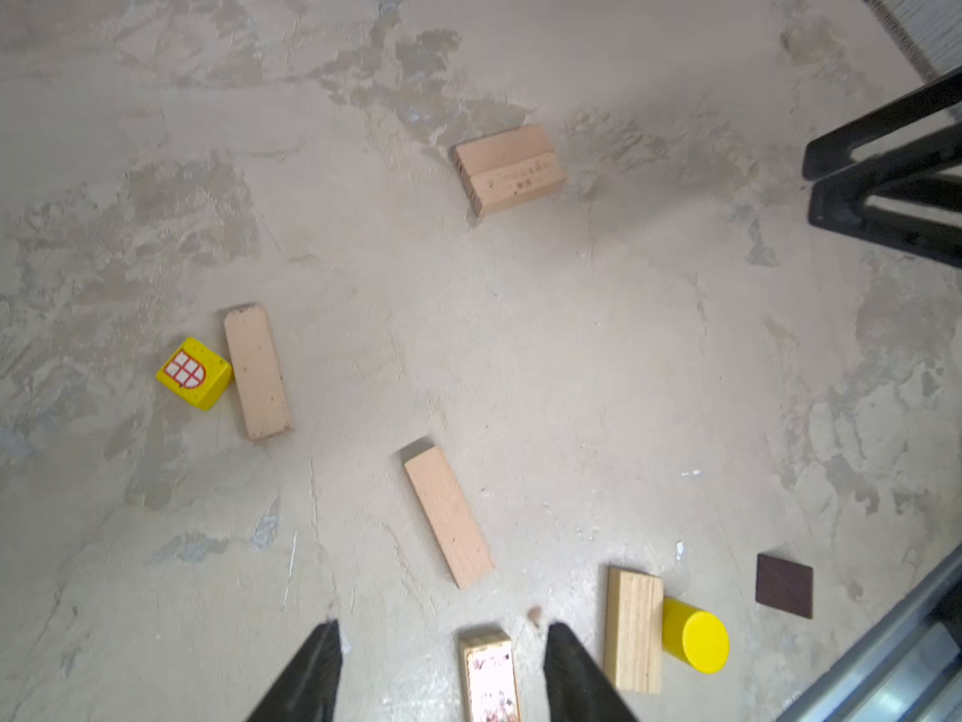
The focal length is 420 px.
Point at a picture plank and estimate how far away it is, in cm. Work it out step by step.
Position in the image: (491, 691)
Edges: (462, 694), (517, 688)
Span in the image = √((517 − 462)² + (694 − 688)²) = 55 px
Real span ≈ 3.0 cm
Depth = focal length × real span / span in the image = 420 × 3.0 / 55 = 22.9 cm
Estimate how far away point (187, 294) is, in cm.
27.2
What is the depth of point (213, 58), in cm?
31.5
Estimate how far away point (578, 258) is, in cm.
32.5
